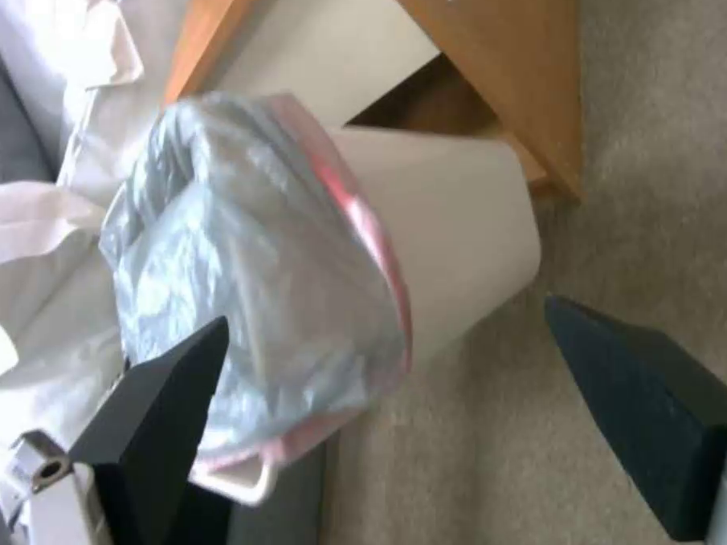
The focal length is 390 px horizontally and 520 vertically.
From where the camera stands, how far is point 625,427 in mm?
91

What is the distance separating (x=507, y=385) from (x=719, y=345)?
220mm

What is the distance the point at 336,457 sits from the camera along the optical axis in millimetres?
751

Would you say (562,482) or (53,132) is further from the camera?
(53,132)

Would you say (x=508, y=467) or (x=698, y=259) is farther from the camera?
(x=508, y=467)

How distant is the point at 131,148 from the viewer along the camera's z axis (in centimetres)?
58.9

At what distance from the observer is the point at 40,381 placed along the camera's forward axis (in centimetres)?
44.3

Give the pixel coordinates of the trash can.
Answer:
(452, 228)

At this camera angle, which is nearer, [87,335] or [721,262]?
[721,262]

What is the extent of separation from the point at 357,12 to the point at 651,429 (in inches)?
12.94

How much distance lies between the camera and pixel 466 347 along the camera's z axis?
0.589m

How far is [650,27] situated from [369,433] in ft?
1.984

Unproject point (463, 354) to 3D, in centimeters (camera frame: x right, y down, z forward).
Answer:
(15.1, 9.3, 59.0)

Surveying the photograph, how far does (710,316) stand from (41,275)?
0.700 m

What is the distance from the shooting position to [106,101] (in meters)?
0.585

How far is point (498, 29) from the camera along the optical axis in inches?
16.59

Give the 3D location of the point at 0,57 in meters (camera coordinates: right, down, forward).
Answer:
(-0.569, -0.253, 0.601)

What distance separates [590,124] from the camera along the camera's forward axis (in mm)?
527
